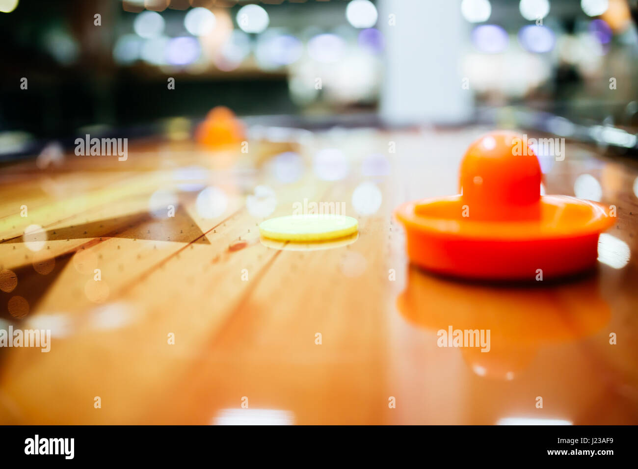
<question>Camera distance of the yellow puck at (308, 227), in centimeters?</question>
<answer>The camera is 52.6 cm from the yellow puck at (308, 227).</answer>
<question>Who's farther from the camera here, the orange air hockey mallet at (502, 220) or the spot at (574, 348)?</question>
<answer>That's the orange air hockey mallet at (502, 220).</answer>
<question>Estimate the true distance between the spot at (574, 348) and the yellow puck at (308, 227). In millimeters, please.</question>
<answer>About 207 mm, straight-line.</answer>
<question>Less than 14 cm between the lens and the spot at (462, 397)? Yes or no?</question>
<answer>No</answer>
